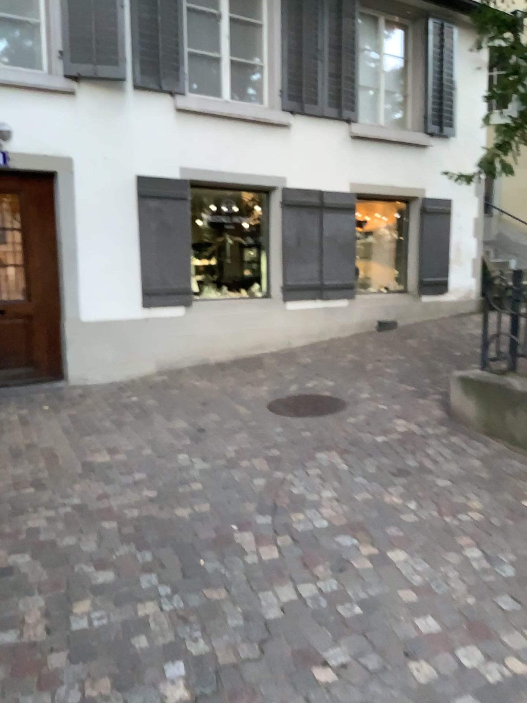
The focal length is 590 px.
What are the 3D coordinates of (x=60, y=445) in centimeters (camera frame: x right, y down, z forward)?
(-156, 78, 456)

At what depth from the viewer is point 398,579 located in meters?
2.72

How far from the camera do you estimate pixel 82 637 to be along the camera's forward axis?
89.8 inches

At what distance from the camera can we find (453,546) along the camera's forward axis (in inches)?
119

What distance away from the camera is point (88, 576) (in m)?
2.70

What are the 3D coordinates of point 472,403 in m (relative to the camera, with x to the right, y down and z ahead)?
(1.62, 0.46, 4.58)

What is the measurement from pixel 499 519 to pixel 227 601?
1.67 meters

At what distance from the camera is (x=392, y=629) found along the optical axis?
2369 millimetres

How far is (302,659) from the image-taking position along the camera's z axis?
2189mm

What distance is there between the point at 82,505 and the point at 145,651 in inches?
55.6

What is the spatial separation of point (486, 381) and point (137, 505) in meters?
2.70

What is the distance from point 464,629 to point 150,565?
55.4 inches

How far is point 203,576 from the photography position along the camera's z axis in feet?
8.94

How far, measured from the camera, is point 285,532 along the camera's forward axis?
10.3 feet

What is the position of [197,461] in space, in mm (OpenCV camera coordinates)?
(-454, 823, 4145)

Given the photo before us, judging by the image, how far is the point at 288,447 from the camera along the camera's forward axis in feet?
14.5

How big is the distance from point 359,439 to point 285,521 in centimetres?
145
